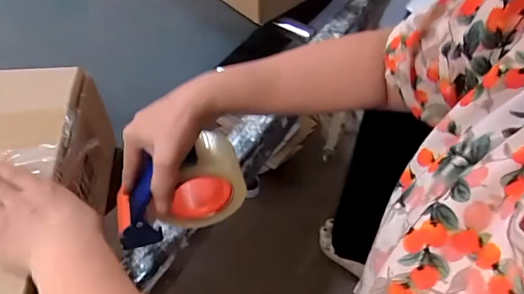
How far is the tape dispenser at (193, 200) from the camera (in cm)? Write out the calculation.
Endpoints: (116, 209), (240, 167)
Real size: about 14.2 cm
Apparent size = sqrt((240 - 116)^2 + (209 - 167)^2) = 131 px
Focal length: about 400 px
Distance = focal length * real size / apparent size = 400 * 14.2 / 131 = 43.4 cm
